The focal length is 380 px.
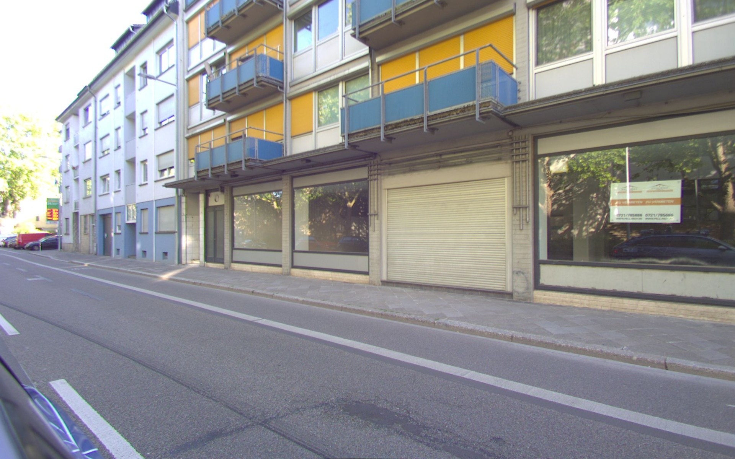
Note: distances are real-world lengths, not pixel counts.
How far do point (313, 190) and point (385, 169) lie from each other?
12.9 feet

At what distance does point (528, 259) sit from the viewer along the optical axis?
7.81 metres

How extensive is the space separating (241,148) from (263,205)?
185 inches

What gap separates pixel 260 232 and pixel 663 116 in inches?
562

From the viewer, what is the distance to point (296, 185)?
13.0 m

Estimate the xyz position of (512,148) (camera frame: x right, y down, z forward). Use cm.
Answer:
(319, -164, 809)

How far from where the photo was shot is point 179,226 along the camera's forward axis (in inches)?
743

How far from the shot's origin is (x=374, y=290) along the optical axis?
974 cm

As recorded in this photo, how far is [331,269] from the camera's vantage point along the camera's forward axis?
11743 millimetres

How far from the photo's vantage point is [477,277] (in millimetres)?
8651

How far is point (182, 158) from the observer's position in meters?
18.6

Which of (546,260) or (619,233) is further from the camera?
(619,233)

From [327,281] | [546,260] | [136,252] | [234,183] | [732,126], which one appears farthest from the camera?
[136,252]

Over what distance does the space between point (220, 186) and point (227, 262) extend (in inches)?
123

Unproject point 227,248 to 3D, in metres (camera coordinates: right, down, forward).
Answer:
(-5.56, 0.80, 15.80)

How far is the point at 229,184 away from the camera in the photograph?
15.6 metres

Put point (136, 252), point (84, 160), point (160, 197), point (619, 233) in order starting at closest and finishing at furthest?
point (619, 233)
point (160, 197)
point (136, 252)
point (84, 160)

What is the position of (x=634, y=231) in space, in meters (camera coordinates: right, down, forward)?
(12.94, 0.13, 18.15)

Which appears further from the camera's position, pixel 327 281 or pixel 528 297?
pixel 327 281

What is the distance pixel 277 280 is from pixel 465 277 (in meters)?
6.12

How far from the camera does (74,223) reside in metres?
34.1

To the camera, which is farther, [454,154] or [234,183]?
[234,183]

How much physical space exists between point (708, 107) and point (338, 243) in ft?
52.8
